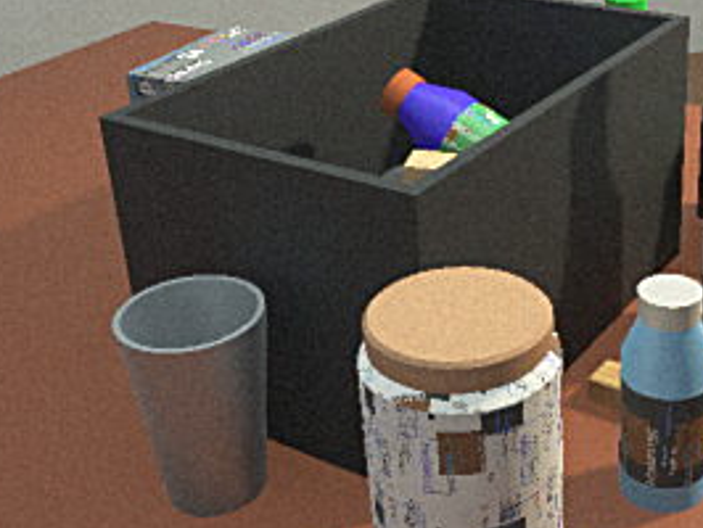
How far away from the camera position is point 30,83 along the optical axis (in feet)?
3.94

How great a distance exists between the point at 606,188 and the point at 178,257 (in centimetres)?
24.2

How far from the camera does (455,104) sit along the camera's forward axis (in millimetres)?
668

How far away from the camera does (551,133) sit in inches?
22.76

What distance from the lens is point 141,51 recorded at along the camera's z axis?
1.27 metres

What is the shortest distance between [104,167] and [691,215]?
19.19 inches

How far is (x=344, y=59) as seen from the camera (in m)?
0.74

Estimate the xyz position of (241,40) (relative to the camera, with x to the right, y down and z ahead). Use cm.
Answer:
(-7.1, -14.7, 75.6)

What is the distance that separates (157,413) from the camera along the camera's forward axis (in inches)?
21.80

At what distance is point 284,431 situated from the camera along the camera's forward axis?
62.4 centimetres

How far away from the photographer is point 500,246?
564 millimetres

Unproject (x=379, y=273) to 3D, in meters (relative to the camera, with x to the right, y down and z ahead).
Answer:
(0.013, 0.004, 0.527)

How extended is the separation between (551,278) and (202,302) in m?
0.18
